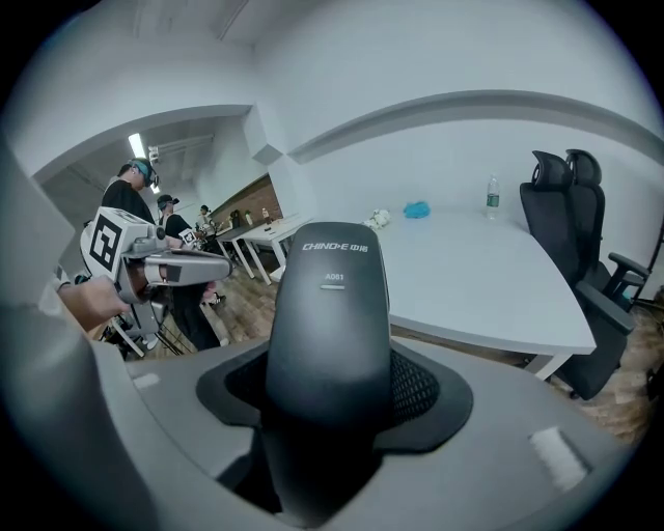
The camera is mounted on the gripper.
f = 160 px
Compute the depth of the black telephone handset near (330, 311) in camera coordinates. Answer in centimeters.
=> 8.1
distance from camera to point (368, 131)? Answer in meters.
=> 1.010
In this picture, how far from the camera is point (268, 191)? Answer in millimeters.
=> 2191
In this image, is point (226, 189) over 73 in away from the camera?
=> yep
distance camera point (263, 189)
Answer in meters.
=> 2.240
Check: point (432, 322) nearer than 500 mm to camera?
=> yep
